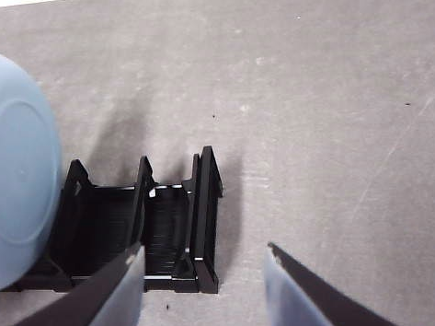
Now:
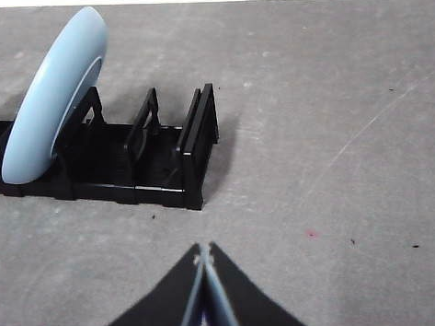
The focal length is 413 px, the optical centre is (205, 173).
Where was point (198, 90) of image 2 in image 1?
[196, 156]
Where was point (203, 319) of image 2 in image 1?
on the gripper
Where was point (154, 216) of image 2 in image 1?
[168, 306]
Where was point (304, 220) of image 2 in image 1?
hidden
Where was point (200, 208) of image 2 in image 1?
[216, 291]
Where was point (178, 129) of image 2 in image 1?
[178, 189]
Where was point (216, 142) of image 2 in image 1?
[221, 195]
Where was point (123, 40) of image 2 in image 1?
[93, 54]
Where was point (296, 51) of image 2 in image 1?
[294, 53]
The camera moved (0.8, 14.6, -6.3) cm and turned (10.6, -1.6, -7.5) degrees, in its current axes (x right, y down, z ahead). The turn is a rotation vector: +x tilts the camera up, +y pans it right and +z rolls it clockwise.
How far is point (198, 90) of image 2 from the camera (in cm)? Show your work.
In image 1: (196, 156)
Lens distortion: small
With the camera's turn undone = (196, 156) rotated by (-10.6, 1.6, 7.5) degrees = (205, 232)
Shift in y = 232 - 90 = 142 px
Pixels from centre = 232 - 173 = 59 px
Depth = (focal length * move down - pixels from centre * move ahead) / shift = (413 * 14.6 - 59 * (-6.3)) / 142 = (6029.8 - (-371.7)) / 142 = 6401.5 / 142 = 45.1 cm
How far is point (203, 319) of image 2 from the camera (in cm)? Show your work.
In image 1: it moves with the camera, so can't triangulate
Estimated depth: about 12.6 cm
